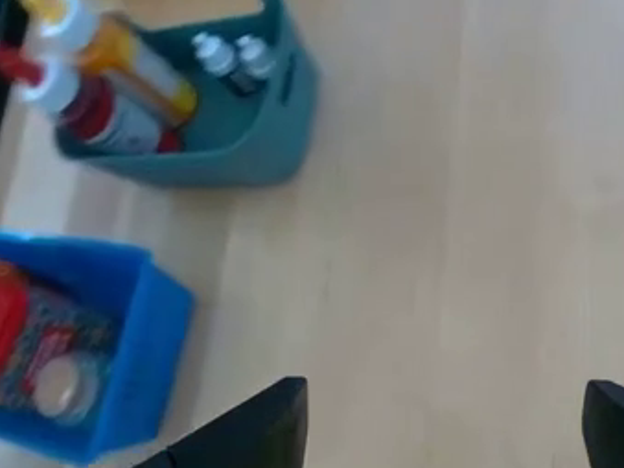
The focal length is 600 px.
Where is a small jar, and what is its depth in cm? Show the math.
Position in the image: (70, 378)
Edge pixels: (60, 422), (76, 352)
Size in the image = √((76 − 60)² + (422 − 352)²) = 72 px
Physical size ≈ 3.6 cm
Depth = focal length × physical size ÷ size in the image = 600 × 3.6 ÷ 72 = 30.0 cm
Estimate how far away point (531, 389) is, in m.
0.281
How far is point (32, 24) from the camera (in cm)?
49.7
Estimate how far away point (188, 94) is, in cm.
39.1
